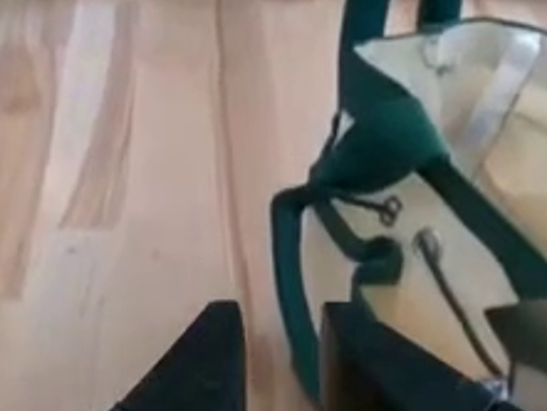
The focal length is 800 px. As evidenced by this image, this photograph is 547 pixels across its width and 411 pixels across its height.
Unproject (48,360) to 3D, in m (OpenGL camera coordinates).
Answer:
(-0.094, -0.064, -0.330)

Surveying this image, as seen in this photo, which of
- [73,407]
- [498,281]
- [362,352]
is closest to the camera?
[362,352]

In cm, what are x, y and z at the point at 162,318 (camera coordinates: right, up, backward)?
(-5.0, -5.0, -35.5)

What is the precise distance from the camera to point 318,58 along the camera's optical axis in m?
0.53

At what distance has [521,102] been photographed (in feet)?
1.01

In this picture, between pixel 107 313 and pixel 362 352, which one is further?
pixel 107 313

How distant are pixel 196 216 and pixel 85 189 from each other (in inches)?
2.34

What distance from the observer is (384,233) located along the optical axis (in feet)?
0.82

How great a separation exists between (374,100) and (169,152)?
20.9cm

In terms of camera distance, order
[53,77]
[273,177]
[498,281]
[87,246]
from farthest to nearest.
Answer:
[53,77] → [273,177] → [87,246] → [498,281]

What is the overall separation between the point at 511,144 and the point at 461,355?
116mm

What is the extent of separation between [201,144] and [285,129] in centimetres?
5.2

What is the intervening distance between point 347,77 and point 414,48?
33mm

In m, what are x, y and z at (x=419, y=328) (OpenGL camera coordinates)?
(0.042, -0.036, -0.237)

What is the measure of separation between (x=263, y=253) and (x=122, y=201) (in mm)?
78

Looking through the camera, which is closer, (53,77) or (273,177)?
(273,177)

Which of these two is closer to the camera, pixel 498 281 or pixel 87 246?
pixel 498 281

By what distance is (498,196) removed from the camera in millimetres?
313

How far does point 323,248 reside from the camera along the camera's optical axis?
276 mm

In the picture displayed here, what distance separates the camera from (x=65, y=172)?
0.42m

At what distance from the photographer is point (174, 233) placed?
39.5 centimetres

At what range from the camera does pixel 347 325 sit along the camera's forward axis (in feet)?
0.32

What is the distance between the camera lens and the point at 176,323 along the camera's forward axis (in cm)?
35.4
